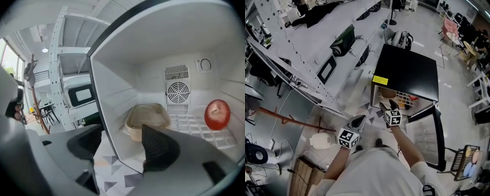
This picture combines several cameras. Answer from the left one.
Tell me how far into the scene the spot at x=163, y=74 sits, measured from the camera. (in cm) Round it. 21
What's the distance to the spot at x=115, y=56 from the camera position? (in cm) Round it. 15
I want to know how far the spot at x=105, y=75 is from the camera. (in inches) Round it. 6
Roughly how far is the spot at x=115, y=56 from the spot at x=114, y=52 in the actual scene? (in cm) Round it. 2
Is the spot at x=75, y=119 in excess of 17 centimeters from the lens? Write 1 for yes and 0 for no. 1
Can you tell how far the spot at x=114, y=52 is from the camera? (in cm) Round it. 13
